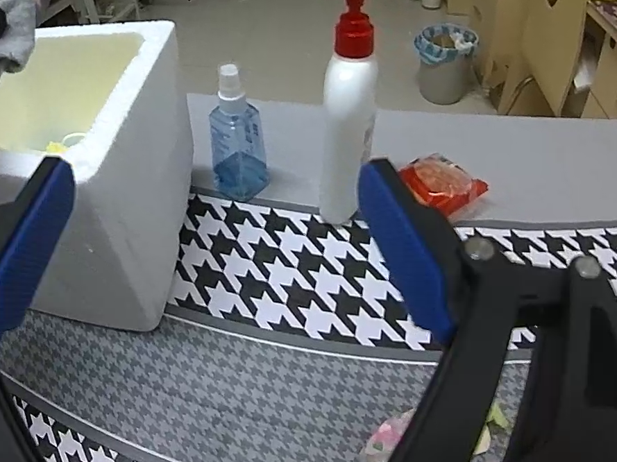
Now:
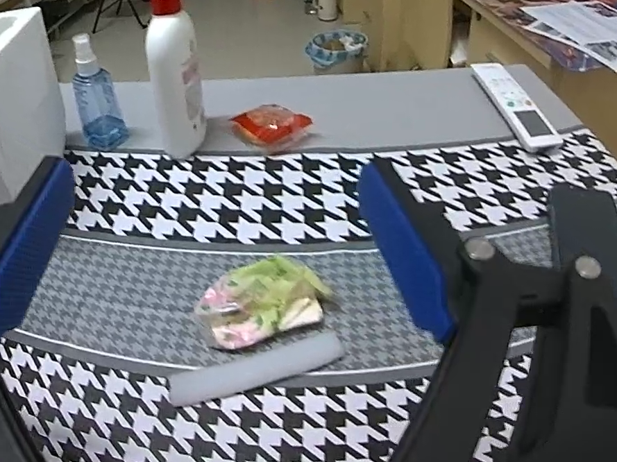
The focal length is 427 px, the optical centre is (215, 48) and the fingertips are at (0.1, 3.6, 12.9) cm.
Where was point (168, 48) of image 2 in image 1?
[355, 102]
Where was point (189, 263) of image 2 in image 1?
[350, 374]
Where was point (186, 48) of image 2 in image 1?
[372, 101]
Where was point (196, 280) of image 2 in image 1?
[358, 396]
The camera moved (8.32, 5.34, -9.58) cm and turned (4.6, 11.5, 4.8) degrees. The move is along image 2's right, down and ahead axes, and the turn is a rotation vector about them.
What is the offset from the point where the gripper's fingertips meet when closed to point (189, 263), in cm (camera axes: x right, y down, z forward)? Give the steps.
Same point in image 1: (350, 374)
Lens distortion: too large to triangulate
Estimated depth ≈ 29.7 cm
Right of the camera ≈ -2.0 cm
Down from the camera ≈ 16.5 cm
From the fingertips = (right, down, depth) − fingertips = (-2.0, 16.5, 29.7) − (0.1, 3.6, 12.9) = (-2.1, 12.9, 16.8) cm
Would closing now pinch that exact spot? no
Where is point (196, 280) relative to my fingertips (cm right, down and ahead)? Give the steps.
Same point in image 1: (358, 396)
Lens distortion: too large to triangulate
Estimated depth ≈ 28.1 cm
Right of the camera ≈ -1.4 cm
Down from the camera ≈ 17.1 cm
From the fingertips = (right, down, depth) − fingertips = (-1.4, 17.1, 28.1) − (0.1, 3.6, 12.9) = (-1.5, 13.5, 15.2) cm
Would closing now pinch that exact spot? no
